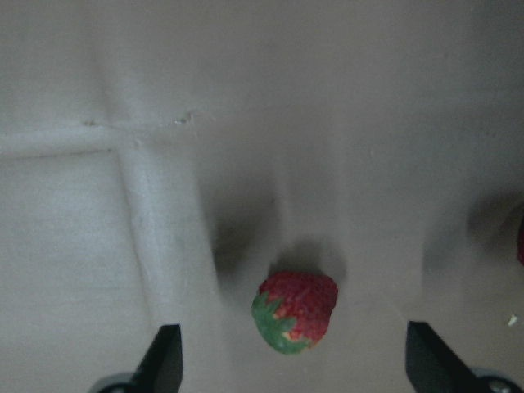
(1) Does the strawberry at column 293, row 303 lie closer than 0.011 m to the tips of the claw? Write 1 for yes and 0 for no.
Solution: 0
